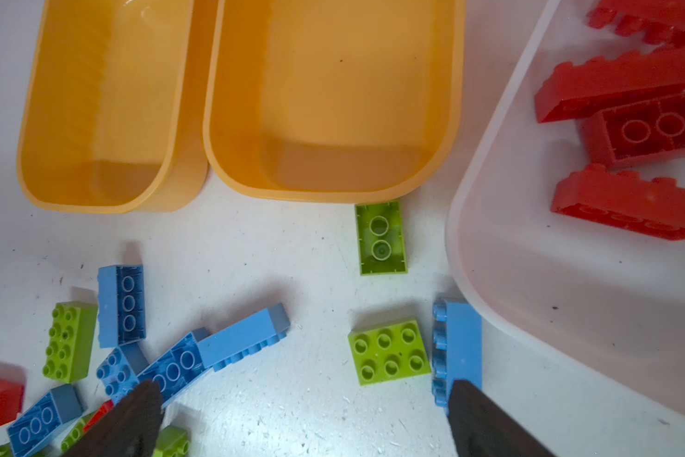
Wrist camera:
[request] From the camera's view, to reach the red lego at column 647, row 2, which way must the green brick at column 388, row 347 travel horizontally? Return JSON.
[reply] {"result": "right"}
[request] Taking the yellow tub at column 332, row 115 as the reference point, is the white container at column 647, row 307 to the right or to the left in the picture? Return JSON.
[reply] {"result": "right"}
[request] The direction from the red lego at column 647, row 2 to the green brick at column 388, row 347 in the image: down or up? Return JSON.
[reply] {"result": "down"}
[request] In the picture, does the path from the white container at column 647, row 307 to the red lego at column 647, row 2 go down or up? Return JSON.
[reply] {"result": "up"}
[request] To move toward the yellow tub at column 332, row 115, should the gripper go up or down in the image? Return JSON.
[reply] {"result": "up"}
